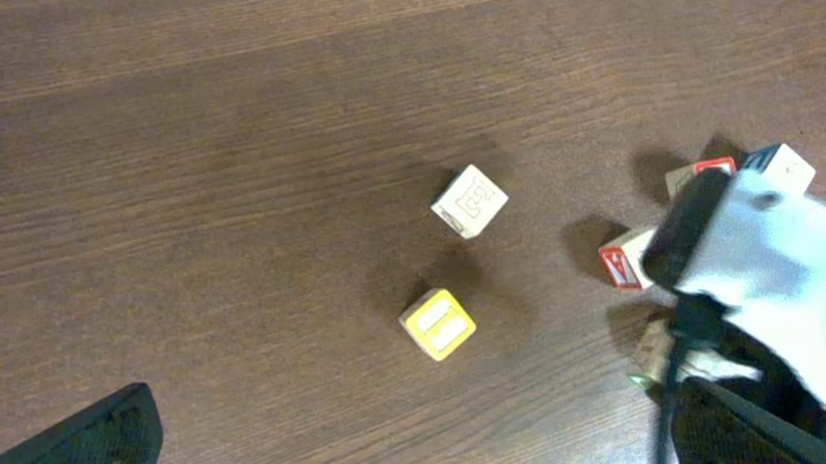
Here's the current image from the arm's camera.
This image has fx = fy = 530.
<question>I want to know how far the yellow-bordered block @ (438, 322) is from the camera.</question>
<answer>Roughly 29.3 centimetres.</answer>
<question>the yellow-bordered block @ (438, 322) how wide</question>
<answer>Just about 3.2 centimetres.</answer>
